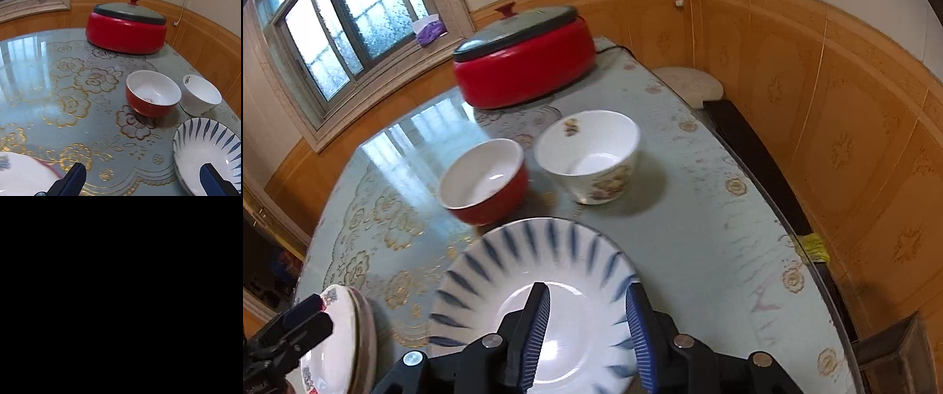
<question>What's the range from the camera to the red lidded electric pot near 126,28? Answer in a sentence.</question>
<answer>The picture puts the red lidded electric pot near 126,28 at a depth of 45.5 centimetres.</answer>
<question>Relative to the camera, is the blue-striped white bowl near 212,159 farther off than the red bowl near 152,93?</question>
<answer>No.</answer>
<question>Give an estimate of the distance between the red lidded electric pot near 126,28 and the blue-striped white bowl near 212,159. Answer in a sentence.</question>
<answer>The distance separating the red lidded electric pot near 126,28 and the blue-striped white bowl near 212,159 is roughly 43.7 centimetres.</answer>
<question>How far away does the point at 46,33 sit from the point where this was shot? Answer in a sentence.</question>
<answer>The z-distance from the camera to the point at 46,33 is 62.1 centimetres.</answer>
<question>Between the point at 34,174 and the point at 196,167, which is nearer the lens? Answer in a sentence.</question>
<answer>Comparing the point at 196,167 and the point at 34,174, the smaller distance from the camera belongs to the point at 34,174.</answer>
<question>Estimate how far from the lens the point at 188,160 is. Answer in a sentence.</question>
<answer>From the lens, the point at 188,160 is about 23.8 centimetres away.</answer>
